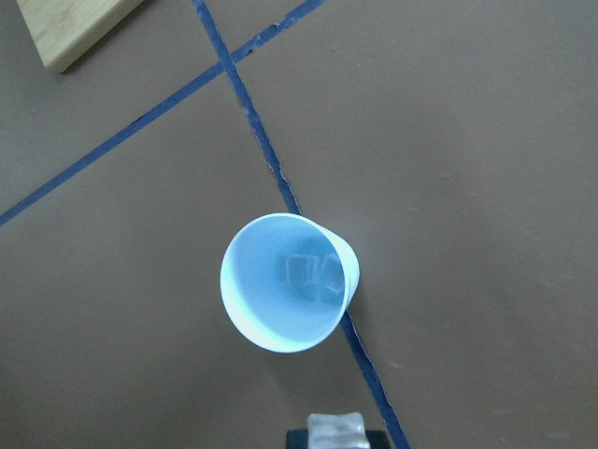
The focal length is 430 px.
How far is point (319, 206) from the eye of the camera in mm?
321

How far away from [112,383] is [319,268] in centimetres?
22.1

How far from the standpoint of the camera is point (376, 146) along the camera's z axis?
0.308 metres

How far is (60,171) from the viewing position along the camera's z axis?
40.6cm

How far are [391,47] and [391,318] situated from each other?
19.1 centimetres

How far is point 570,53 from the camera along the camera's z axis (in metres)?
0.269

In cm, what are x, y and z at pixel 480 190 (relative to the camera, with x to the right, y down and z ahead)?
(11.9, -2.2, 28.5)

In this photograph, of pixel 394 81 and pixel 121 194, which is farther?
pixel 121 194

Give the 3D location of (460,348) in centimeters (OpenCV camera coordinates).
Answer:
(10.6, 8.3, 28.7)

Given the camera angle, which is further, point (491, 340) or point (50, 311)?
point (50, 311)

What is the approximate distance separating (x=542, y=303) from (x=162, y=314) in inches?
11.26

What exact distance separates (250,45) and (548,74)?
0.214 m

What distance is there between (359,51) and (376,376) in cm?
23.3

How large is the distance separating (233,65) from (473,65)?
18.1 centimetres

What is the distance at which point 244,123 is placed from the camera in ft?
1.126

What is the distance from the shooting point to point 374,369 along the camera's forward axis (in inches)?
12.01

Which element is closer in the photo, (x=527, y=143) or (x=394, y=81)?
(x=527, y=143)

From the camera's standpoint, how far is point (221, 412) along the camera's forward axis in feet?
1.128

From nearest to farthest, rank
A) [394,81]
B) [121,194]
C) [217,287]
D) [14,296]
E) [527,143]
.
1. [527,143]
2. [394,81]
3. [217,287]
4. [121,194]
5. [14,296]

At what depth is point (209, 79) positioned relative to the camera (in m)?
0.355

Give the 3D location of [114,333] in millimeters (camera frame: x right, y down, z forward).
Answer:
(-164, 97, 381)

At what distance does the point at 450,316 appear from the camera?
0.289 metres

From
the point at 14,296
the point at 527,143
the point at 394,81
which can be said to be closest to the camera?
the point at 527,143
